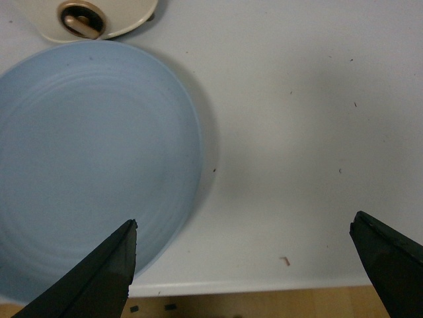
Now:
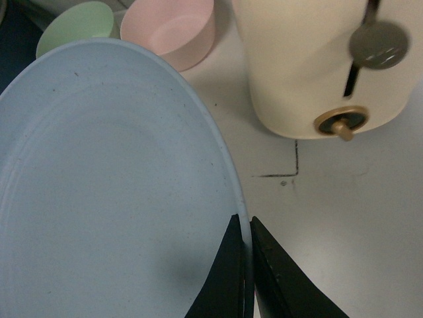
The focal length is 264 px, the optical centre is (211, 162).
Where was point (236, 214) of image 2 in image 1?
on the gripper
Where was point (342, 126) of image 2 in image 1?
[73, 20]
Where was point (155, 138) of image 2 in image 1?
out of view
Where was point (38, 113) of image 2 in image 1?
out of view
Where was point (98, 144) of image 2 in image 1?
out of view
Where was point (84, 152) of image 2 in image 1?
out of view
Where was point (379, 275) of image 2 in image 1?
[118, 146]
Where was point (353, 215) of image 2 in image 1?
[106, 105]
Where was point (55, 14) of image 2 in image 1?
out of view
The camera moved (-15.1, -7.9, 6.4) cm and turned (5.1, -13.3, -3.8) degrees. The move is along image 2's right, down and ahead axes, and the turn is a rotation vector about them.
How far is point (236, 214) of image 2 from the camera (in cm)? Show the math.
In image 1: it moves with the camera, so can't triangulate
Depth by eye ≈ 9.2 cm
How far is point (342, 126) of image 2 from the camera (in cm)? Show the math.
In image 1: (73, 20)
Lens distortion: small
Corrected for the turn = (73, 20) rotated by (-5.1, 13.3, 3.8) degrees = (155, 53)
Parallax in x = 155 − 342 = -187 px
Pixels from centre = 155 − 211 = -56 px
Depth = (focal length × move right − pixels from centre × move ahead) / parallax = (264 × (-15.1) − (-56) × 6.4) / (-187) = (-3986.4 − (-358.4)) / (-187) = -3628 / (-187) = 19.4 cm
